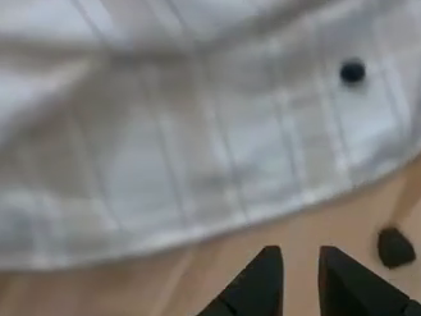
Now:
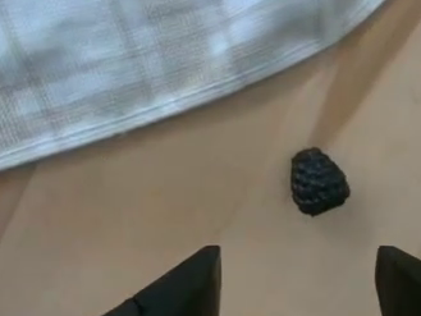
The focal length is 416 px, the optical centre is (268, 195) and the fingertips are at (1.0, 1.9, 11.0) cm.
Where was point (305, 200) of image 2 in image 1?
[386, 258]
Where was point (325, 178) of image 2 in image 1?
[397, 245]
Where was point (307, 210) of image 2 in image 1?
[387, 264]
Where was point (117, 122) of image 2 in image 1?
[279, 206]
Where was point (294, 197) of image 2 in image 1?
[380, 256]
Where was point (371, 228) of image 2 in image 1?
out of view
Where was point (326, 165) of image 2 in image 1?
[398, 237]
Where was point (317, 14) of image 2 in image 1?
[401, 144]
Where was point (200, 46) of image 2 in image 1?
[330, 162]
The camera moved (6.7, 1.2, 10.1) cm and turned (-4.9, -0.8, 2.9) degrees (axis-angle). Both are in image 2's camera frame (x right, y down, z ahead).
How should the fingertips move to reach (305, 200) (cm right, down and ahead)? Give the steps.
In image 1: (386, 258)
Lens distortion: small
Without the rotation = (386, 258) rotated by (4.9, 0.8, -2.9) degrees = (393, 216)
Parallax in x = 393 - 305 = 88 px
Pixels from centre = 393 - 268 = 125 px
Depth = (focal length * move right - pixels from centre * move ahead) / parallax = (416 * 6.7 - 125 * 10.1) / 88 = (2787.2 - 1262.5) / 88 = 1524.7 / 88 = 17.3 cm
Right of the camera = (x - centre x) * depth / focal length = (305 - 268) * 17.3 / 416 = 1.5 cm
Down from the camera = (y - centre y) * depth / focal length = (200 - 195) * 17.3 / 416 = 0.2 cm
From the fingertips = (right, down, depth) - fingertips = (1.5, 0.2, 17.3) - (1.0, 1.9, 11.0) = (0.5, -1.7, 6.3) cm
Between the fingers? no
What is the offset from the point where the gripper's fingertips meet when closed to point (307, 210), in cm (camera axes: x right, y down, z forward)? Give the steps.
In image 1: (387, 264)
Lens distortion: small
Without the rotation = (387, 264) rotated by (4.9, 0.8, -2.9) degrees = (395, 222)
Parallax in x = 395 - 307 = 88 px
Pixels from centre = 395 - 268 = 127 px
Depth = (focal length * move right - pixels from centre * move ahead) / parallax = (416 * 6.7 - 127 * 10.1) / 88 = (2787.2 - 1282.7) / 88 = 1504.5 / 88 = 17.1 cm
Right of the camera = (x - centre x) * depth / focal length = (307 - 268) * 17.1 / 416 = 1.6 cm
Down from the camera = (y - centre y) * depth / focal length = (210 - 195) * 17.1 / 416 = 0.6 cm
From the fingertips = (right, down, depth) - fingertips = (1.6, 0.6, 17.1) - (1.0, 1.9, 11.0) = (0.6, -1.3, 6.1) cm
Between the fingers? no
